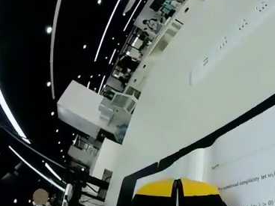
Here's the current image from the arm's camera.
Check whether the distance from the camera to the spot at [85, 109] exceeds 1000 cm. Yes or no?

no

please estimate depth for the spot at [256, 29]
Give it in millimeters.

134 mm

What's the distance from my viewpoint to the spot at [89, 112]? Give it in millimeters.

4321 mm

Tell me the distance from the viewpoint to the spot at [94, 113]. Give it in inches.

170.7 in

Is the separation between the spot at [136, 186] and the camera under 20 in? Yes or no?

yes

